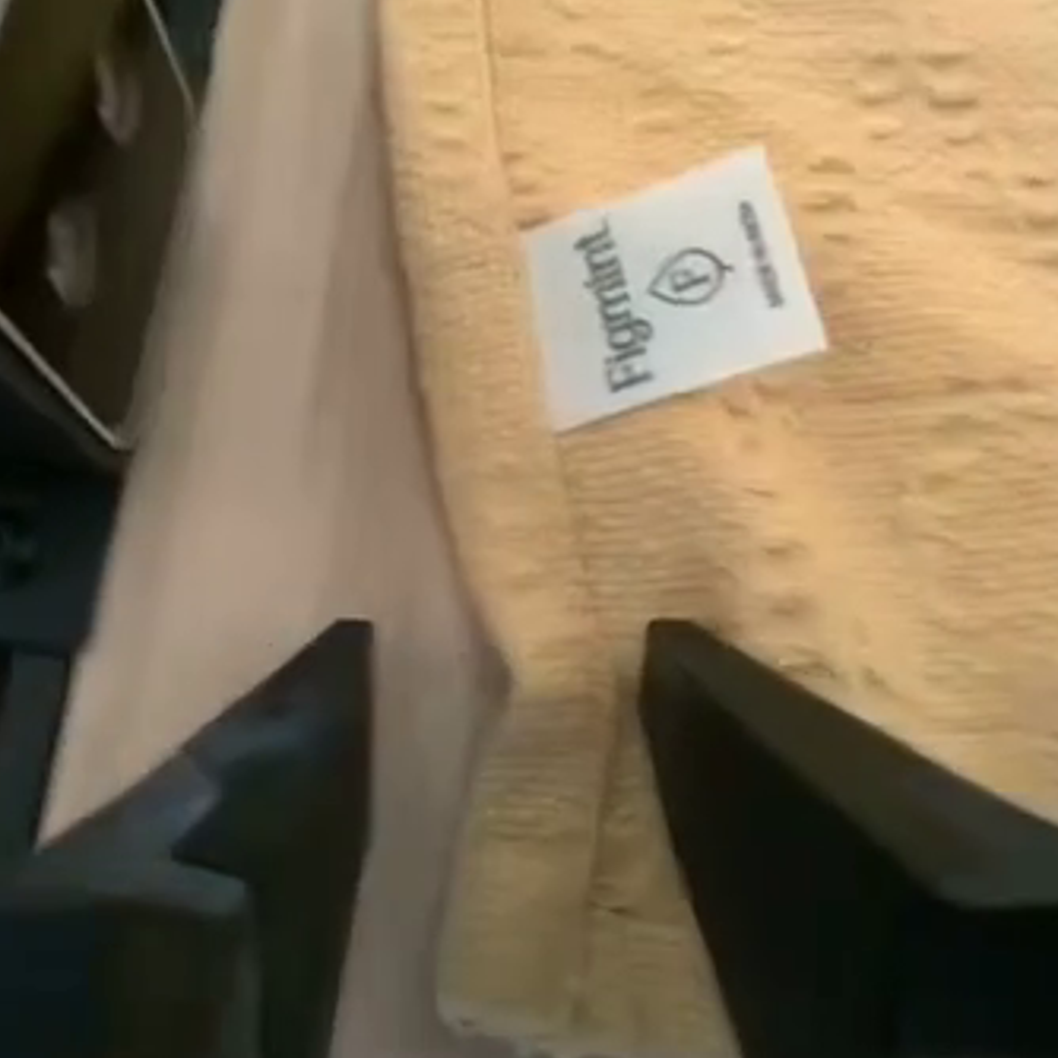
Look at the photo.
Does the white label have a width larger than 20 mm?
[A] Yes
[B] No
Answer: [A]
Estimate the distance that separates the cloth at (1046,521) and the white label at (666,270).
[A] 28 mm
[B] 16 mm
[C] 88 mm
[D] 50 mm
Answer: [D]
